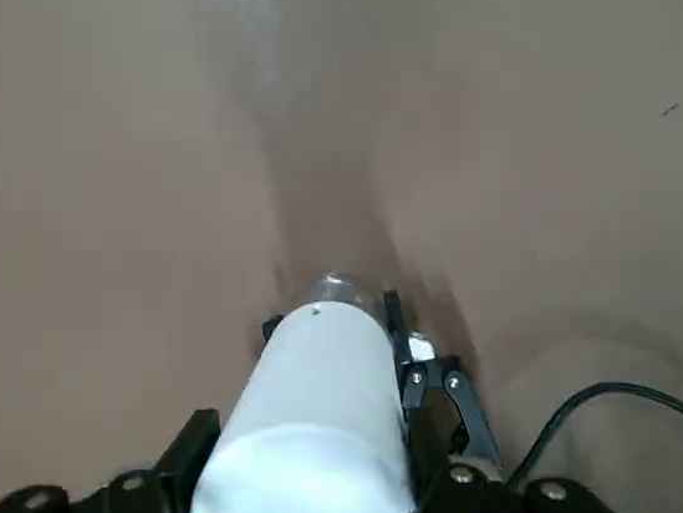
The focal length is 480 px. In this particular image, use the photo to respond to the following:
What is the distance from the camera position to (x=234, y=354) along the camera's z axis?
31.4 cm

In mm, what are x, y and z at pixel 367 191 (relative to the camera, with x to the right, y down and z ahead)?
(16, -39, 288)

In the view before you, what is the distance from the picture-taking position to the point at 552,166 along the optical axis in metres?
0.276

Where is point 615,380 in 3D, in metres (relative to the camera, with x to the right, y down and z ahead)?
(0.169, 0.077, 0.296)

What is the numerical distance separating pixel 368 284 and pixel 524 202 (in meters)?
0.104

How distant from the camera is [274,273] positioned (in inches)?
11.87

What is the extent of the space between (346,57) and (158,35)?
11.1 centimetres

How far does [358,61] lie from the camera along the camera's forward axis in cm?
27.4

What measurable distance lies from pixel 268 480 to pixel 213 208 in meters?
0.213

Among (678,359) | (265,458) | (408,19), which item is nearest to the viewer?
(265,458)

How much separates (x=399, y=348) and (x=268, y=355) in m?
0.119

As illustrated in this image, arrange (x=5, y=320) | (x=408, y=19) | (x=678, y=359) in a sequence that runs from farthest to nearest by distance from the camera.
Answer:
(x=5, y=320) → (x=678, y=359) → (x=408, y=19)

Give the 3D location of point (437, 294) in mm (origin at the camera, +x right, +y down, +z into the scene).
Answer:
(59, 23, 296)

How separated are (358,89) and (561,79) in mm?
114

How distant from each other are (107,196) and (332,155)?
144 millimetres

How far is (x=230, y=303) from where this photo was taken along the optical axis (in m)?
0.307

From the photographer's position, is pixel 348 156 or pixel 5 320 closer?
pixel 348 156

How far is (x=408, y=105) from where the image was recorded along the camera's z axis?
0.277 meters

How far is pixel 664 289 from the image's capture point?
0.931ft

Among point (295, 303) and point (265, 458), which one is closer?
point (265, 458)

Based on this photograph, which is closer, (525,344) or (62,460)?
(525,344)

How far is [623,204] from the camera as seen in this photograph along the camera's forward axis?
10.90 inches

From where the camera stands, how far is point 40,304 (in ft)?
1.041
